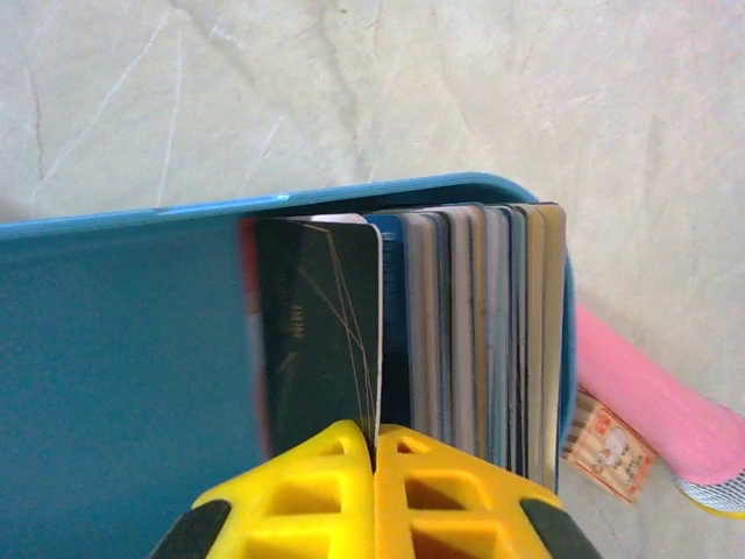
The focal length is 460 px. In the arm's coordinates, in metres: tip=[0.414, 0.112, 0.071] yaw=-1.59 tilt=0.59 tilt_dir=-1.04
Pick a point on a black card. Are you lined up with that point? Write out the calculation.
Black card: at (314, 338)
Where the gripper would land: (337, 419)
Offset right in the picture ≈ -0.004 m
Offset up in the picture ≈ 0.020 m
Picture right, in the arm's axes = (cos(yaw), sin(yaw)) = (cos(-1.59), sin(-1.59)) = (-0.019, -1.000)
Picture up, in the arm's axes = (-sin(yaw), cos(yaw)) = (1.000, -0.019)
Move = offset right × picture right + offset up × picture up = -0.004 × (-0.019, -1.000) + 0.020 × (1.000, -0.019) = (0.020, 0.004) m
New position = tip + move = (0.414, 0.112) + (0.020, 0.004) = (0.434, 0.116) m
Distance to move = √(0.020² + 0.004²) = 0.02040 m
Lined up (within 0.02 m)? 0.02040 ≥ 0.02, so no
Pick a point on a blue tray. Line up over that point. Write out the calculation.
Blue tray: at (115, 384)
Where the gripper would land: (337, 419)
Offset right in the picture ≈ -0.045 m
Offset up in the picture ≈ 0.005 m
Picture right, in the arm's axes = (cos(yaw), sin(yaw)) = (cos(-1.59), sin(-1.59)) = (-0.019, -1.000)
Picture up, in the arm's axes = (-sin(yaw), cos(yaw)) = (1.000, -0.019)
Move = offset right × picture right + offset up × picture up = -0.045 × (-0.019, -1.000) + 0.005 × (1.000, -0.019) = (0.006, 0.045) m
New position = tip + move = (0.414, 0.112) + (0.006, 0.045) = (0.420, 0.157) m
Distance to move = √(0.006² + 0.045²) = 0.045 m
Lined up to begin with (within 0.02 m)? 0.045 ≥ 0.02, so no
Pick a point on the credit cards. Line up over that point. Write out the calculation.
Credit cards: at (465, 326)
Where the gripper would land: (337, 419)
Offset right in the picture ≈ 0.027 m
Offset up in the picture ≈ 0.022 m
Picture right, in the arm's axes = (cos(yaw), sin(yaw)) = (cos(-1.59), sin(-1.59)) = (-0.019, -1.000)
Picture up, in the arm's axes = (-sin(yaw), cos(yaw)) = (1.000, -0.019)
Move = offset right × picture right + offset up × picture up = 0.027 × (-0.019, -1.000) + 0.022 × (1.000, -0.019) = (0.021, -0.027) m
New position = tip + move = (0.414, 0.112) + (0.021, -0.027) = (0.435, 0.085) m
Distance to move = √(0.021² + (-0.027)²) = 0.034 m
Lined up to begin with (within 0.02 m)? 0.034 ≥ 0.02, so no
